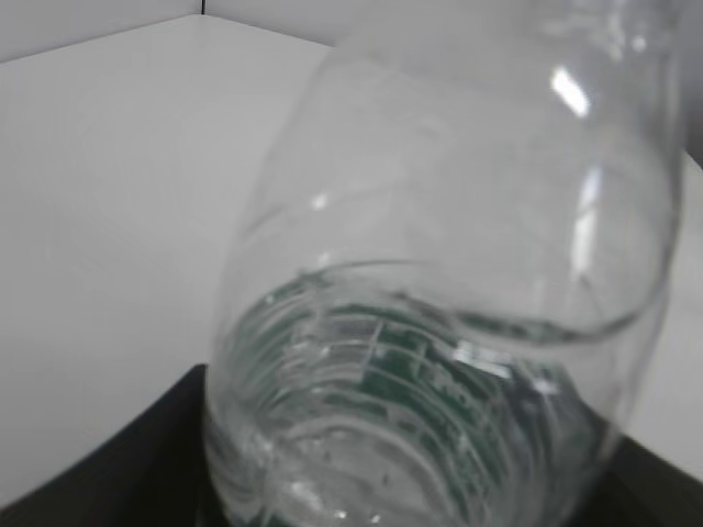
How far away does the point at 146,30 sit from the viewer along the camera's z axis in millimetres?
547

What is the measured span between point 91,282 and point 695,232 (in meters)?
0.392

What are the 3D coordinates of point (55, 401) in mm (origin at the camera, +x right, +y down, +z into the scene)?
(-94, 50, 173)

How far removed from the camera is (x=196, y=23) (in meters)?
0.608

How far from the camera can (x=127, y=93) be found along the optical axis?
1.320ft

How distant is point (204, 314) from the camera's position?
0.219 meters

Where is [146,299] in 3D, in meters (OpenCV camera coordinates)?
(-0.084, 0.022, 0.221)

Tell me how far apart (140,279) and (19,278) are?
0.045 metres

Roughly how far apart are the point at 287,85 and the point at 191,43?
0.408ft

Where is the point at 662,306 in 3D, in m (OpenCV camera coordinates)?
(0.170, 0.033, 0.297)

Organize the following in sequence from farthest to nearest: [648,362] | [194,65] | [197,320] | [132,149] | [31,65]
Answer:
[194,65] > [31,65] > [132,149] > [648,362] > [197,320]

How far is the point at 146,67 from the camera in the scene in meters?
0.459

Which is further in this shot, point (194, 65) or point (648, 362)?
point (194, 65)

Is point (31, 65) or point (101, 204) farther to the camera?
point (31, 65)

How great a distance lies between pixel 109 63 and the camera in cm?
44.7

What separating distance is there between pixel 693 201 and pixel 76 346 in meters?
0.457

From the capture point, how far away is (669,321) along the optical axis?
0.286 metres

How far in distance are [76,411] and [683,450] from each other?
219 millimetres

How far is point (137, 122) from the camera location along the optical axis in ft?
1.193

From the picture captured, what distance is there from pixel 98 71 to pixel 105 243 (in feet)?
0.785

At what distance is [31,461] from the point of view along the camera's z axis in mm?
155

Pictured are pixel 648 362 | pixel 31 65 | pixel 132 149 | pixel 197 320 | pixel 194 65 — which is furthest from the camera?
pixel 194 65

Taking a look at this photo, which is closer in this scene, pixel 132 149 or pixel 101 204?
pixel 101 204
